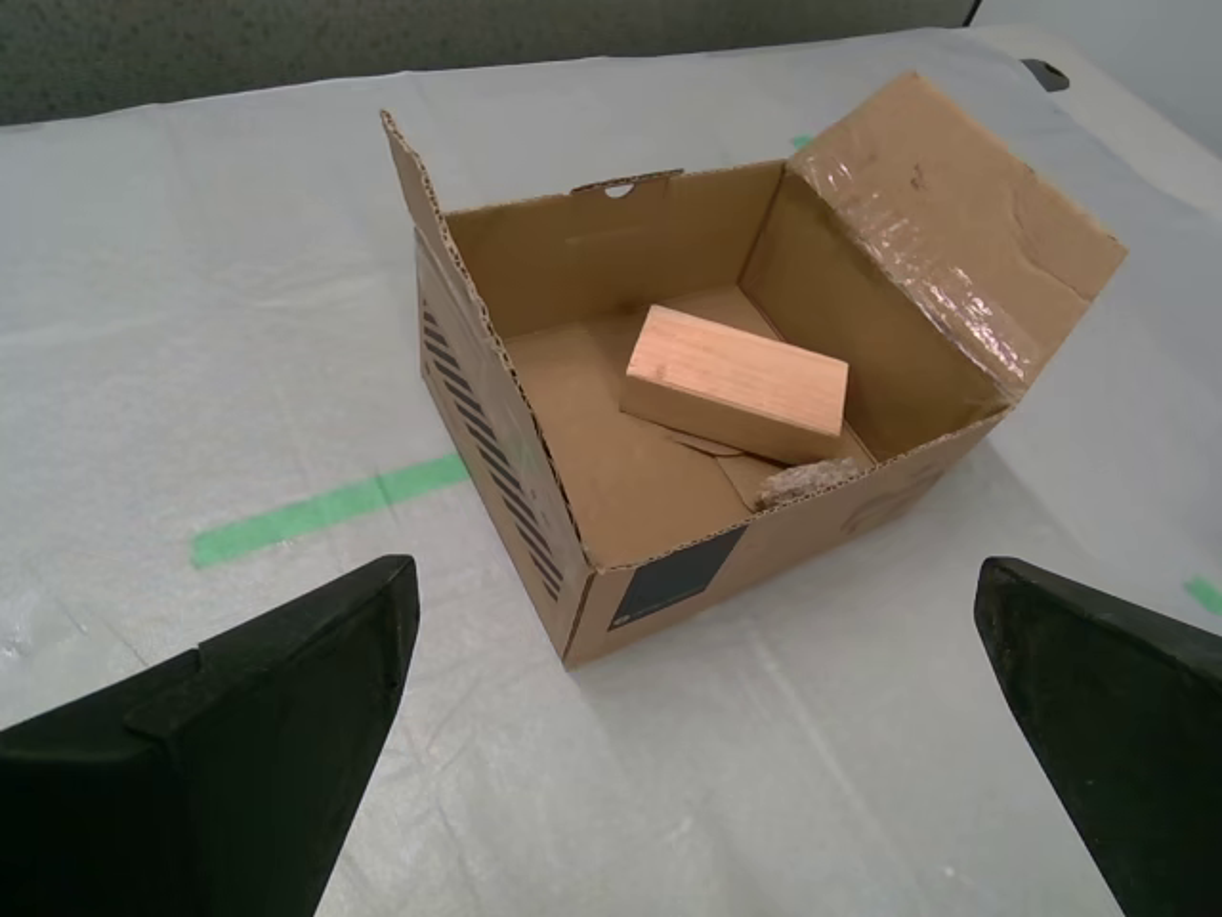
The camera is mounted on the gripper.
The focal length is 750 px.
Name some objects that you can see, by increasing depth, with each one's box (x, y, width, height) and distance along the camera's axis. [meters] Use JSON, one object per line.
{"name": "green tape strip", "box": [191, 453, 277, 116], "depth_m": 0.364}
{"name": "open cardboard box", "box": [384, 75, 741, 590], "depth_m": 0.399}
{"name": "wooden block", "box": [621, 306, 227, 158], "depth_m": 0.421}

